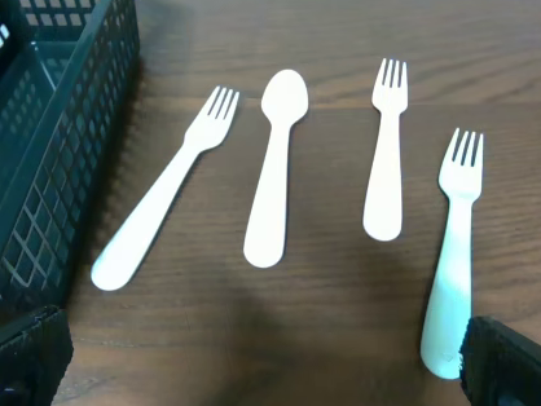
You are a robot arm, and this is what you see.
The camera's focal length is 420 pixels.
Ignore everything else; how wide is the white handle located at <449, 303>? Measure in centimeters. Answer in a sentence. For the white handle located at <449, 303>, the width is 2.0 centimetres.
What depth would a depth sensor at the camera report for the white handle located at <449, 303>? Measure in centimeters. Answer in a sentence. In camera coordinates, the white handle located at <449, 303> has a depth of 21.8 centimetres.
